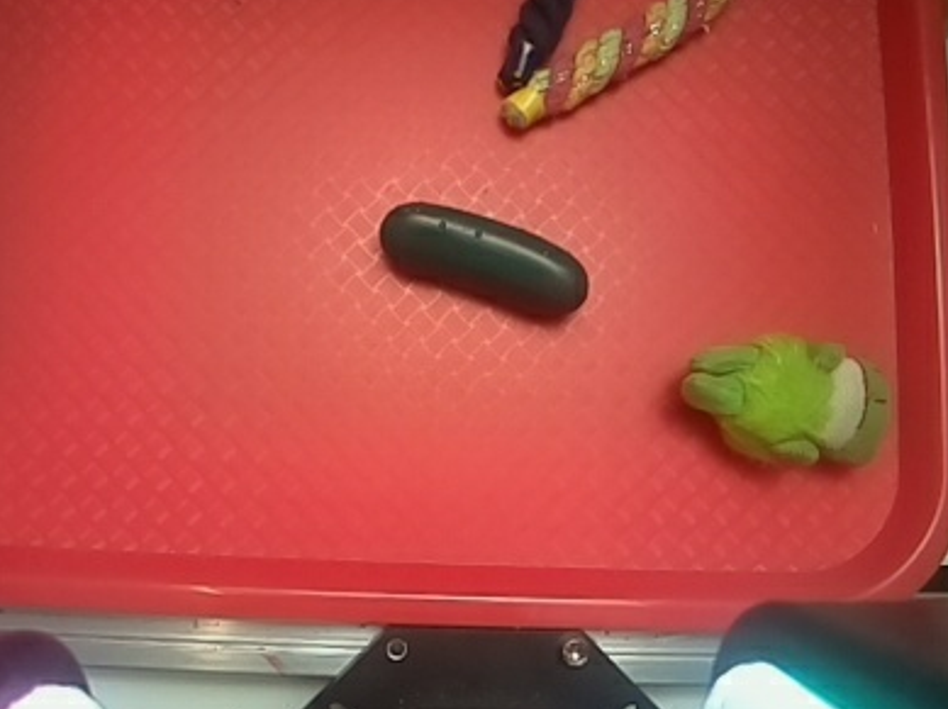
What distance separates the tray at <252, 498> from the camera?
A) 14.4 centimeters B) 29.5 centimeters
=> B
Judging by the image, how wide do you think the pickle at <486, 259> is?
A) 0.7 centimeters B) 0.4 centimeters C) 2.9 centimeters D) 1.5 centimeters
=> C
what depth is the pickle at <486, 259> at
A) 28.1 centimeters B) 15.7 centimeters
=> A
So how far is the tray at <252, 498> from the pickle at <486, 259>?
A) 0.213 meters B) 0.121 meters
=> B
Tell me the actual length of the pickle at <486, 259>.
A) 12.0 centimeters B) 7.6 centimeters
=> B
